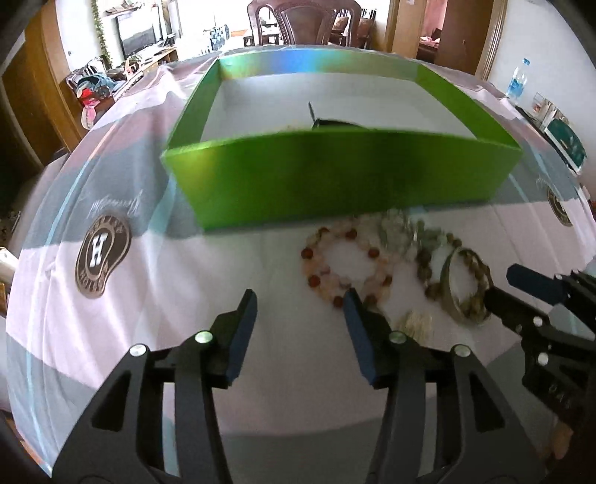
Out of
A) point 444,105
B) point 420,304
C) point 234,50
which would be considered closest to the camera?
point 420,304

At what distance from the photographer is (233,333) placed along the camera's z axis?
82 mm

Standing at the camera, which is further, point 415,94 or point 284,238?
point 415,94

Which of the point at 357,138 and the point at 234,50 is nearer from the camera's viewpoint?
the point at 357,138

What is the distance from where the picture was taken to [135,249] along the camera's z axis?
145 mm

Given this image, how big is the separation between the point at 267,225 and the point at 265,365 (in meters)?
0.09

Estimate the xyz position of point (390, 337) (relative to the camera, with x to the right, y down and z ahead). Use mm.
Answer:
(34, 38, 75)

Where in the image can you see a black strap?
(335, 123)

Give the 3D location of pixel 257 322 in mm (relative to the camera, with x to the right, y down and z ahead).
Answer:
(-24, 50, 124)

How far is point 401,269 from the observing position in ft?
0.47

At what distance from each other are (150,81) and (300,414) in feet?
2.25

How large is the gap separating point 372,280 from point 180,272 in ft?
0.41

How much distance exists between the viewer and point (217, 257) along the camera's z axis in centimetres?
14.5

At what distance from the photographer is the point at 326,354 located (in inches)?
4.52

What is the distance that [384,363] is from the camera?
66 millimetres

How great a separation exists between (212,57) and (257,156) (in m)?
0.59

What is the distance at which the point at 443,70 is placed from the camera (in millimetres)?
483

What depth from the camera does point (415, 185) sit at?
143 mm
